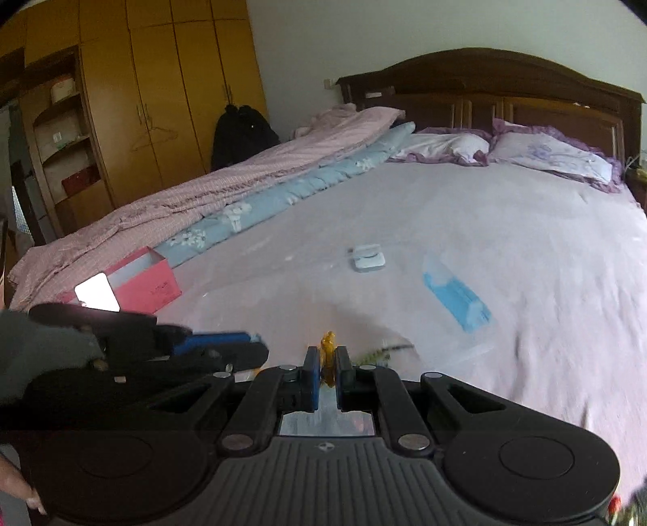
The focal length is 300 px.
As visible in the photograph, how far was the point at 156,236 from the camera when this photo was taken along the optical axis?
738 millimetres

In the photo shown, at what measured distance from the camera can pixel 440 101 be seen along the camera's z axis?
4.973 feet

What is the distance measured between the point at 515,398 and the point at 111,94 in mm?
2627

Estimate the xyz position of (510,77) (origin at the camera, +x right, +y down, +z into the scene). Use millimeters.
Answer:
(1055, -1182, 1190)

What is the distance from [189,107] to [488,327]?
8.370 feet

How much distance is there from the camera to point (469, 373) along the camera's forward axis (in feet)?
1.127

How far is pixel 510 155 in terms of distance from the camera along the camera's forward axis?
1.215 meters

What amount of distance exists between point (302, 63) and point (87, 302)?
2.473 m

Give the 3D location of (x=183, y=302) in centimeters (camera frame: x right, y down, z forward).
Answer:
(-31.4, 4.3, 60.8)

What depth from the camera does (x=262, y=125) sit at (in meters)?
2.422

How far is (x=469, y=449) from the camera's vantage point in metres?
0.050

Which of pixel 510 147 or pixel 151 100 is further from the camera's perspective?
pixel 151 100

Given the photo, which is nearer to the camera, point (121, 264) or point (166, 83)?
point (121, 264)

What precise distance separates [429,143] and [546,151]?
642mm

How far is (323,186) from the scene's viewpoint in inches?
45.63

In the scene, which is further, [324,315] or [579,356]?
[324,315]

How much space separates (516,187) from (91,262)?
135.1 centimetres

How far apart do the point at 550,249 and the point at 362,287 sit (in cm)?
45.6

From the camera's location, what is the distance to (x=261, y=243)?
0.803 m

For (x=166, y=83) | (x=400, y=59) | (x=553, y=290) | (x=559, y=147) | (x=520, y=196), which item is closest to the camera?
(x=553, y=290)

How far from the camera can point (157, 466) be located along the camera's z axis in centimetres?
4.3

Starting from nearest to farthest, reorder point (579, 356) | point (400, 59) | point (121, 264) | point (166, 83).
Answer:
point (579, 356)
point (121, 264)
point (400, 59)
point (166, 83)

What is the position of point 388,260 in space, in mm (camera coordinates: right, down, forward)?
(125, -46, 608)
